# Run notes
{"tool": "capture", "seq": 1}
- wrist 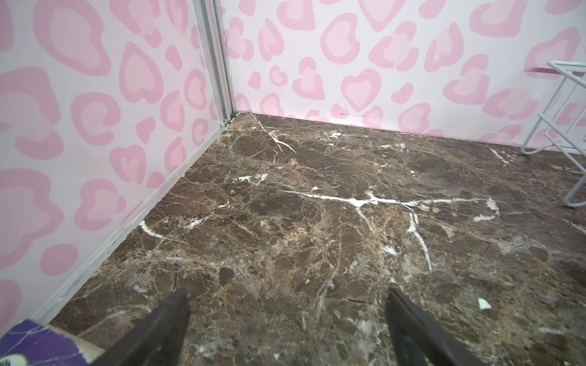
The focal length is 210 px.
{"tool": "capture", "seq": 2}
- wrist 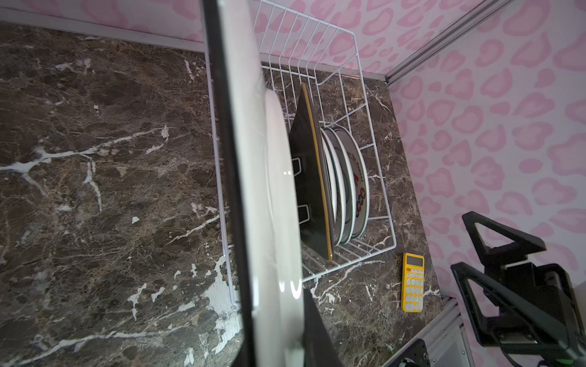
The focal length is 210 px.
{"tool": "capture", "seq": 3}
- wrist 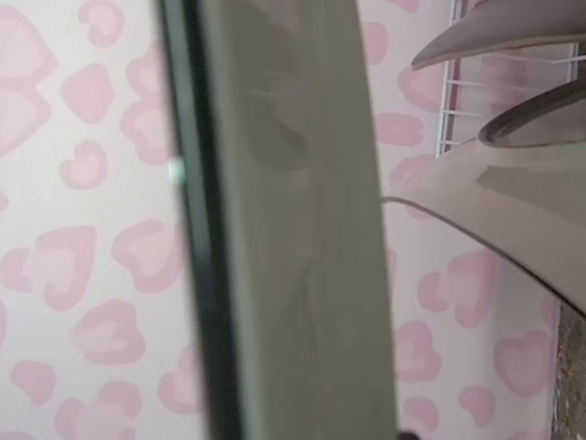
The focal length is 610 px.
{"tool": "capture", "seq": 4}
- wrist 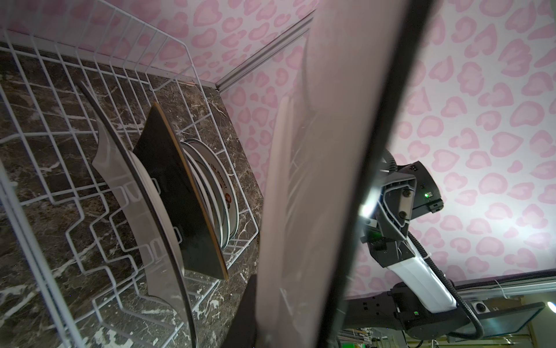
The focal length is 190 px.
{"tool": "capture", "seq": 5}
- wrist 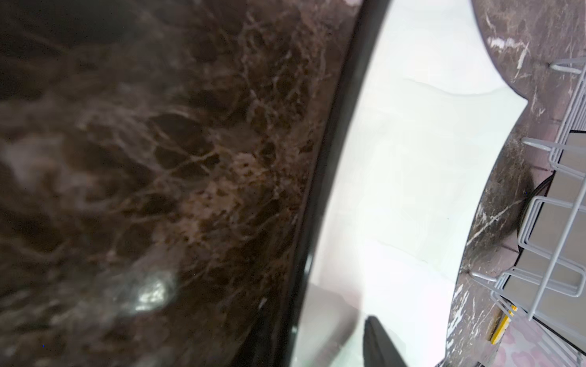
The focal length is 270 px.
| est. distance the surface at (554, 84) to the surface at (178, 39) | 40.8 cm |
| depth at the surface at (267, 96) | 8.3 cm |
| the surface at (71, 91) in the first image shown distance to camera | 22.2 cm |
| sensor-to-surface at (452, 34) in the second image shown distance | 57.2 cm |
